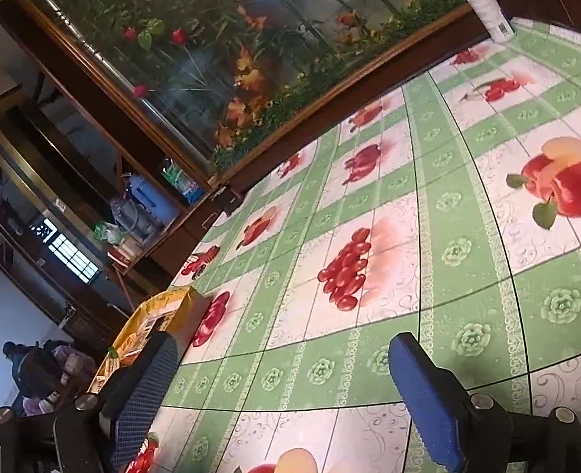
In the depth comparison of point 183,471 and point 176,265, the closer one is point 183,471.
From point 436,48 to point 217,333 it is 117.0 centimetres.
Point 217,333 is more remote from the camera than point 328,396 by 17.2 centimetres.
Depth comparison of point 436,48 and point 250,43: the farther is point 250,43.
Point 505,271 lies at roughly 15.3 centimetres from the camera.
